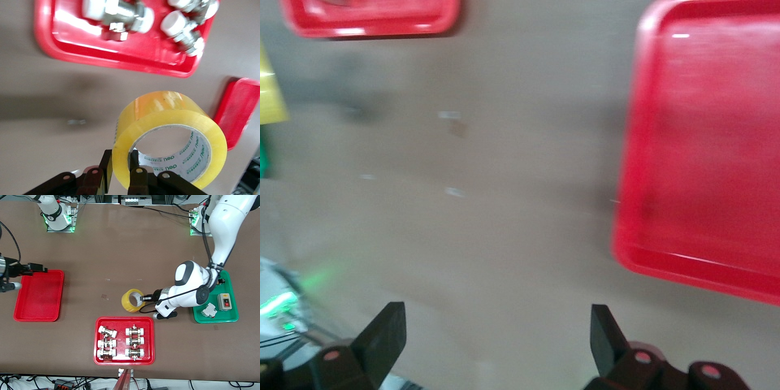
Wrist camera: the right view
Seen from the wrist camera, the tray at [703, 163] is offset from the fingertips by 22.8 centimeters right.
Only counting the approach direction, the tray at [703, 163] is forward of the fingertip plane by 21.5 centimeters.
